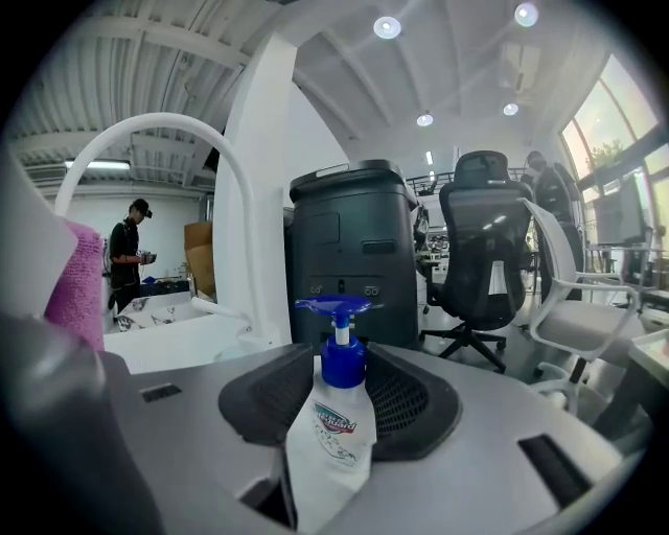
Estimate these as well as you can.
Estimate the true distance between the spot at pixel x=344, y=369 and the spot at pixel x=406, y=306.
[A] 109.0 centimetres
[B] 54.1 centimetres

[B]

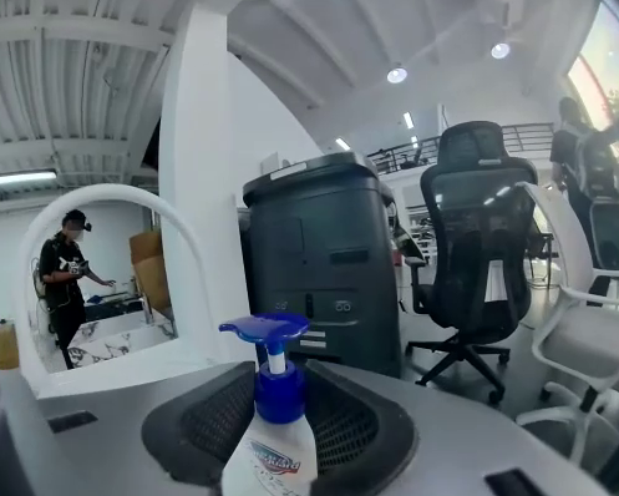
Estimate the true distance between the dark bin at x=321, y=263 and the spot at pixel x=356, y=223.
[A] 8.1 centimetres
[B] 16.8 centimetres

[B]

